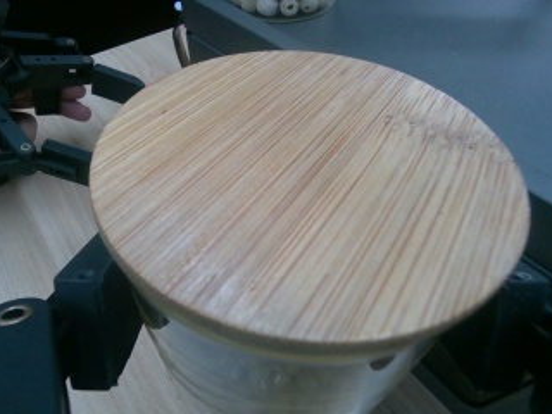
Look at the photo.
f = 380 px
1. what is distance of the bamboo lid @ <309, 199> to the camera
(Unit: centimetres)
Depth: 6.1 cm.
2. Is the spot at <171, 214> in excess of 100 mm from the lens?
No
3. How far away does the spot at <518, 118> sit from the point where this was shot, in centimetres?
About 18.7 cm.
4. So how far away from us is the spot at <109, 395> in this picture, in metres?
0.205 m or so.
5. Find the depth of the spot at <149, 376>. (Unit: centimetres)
The camera is 21.3 cm from the spot at <149, 376>.
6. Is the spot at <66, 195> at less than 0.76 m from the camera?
Yes
